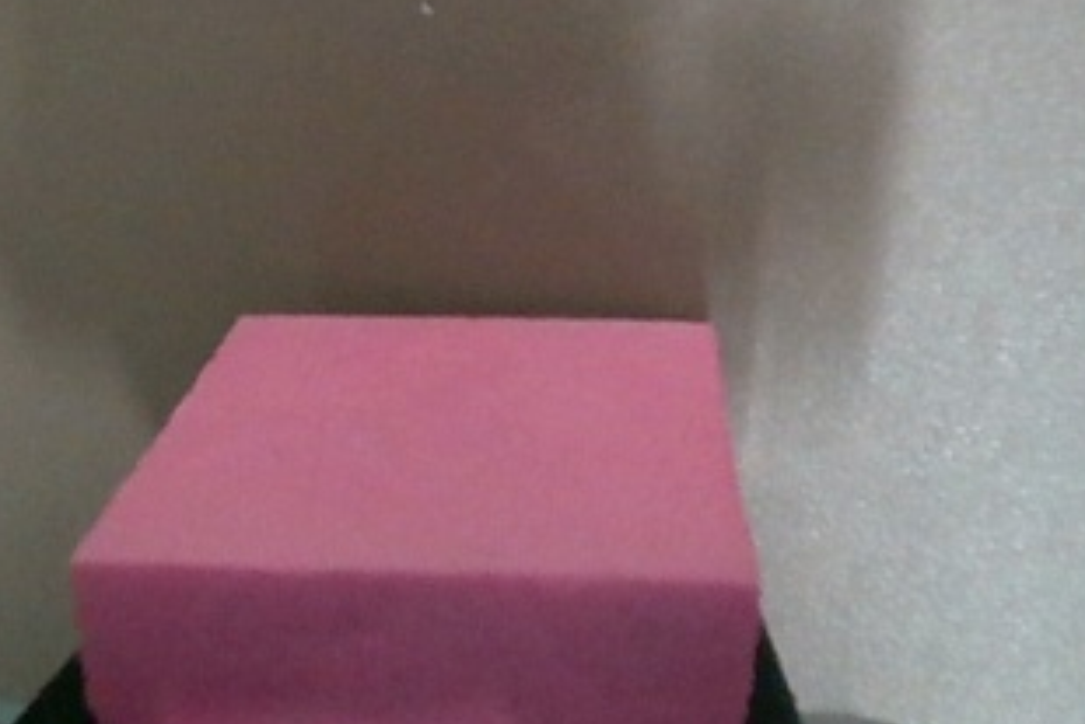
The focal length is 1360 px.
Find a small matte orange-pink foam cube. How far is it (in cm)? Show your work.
Pixel: (421, 575)
Opposite edges: (85, 655), (750, 655)
Apparent size = 750 - 85 = 665 px
Physical size: about 5.8 cm
Distance from the camera = focal length * physical size / apparent size = 1360 * 5.8 / 665 = 11.9 cm
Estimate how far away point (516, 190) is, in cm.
16.9
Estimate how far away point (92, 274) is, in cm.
17.9
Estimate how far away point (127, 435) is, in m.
0.185
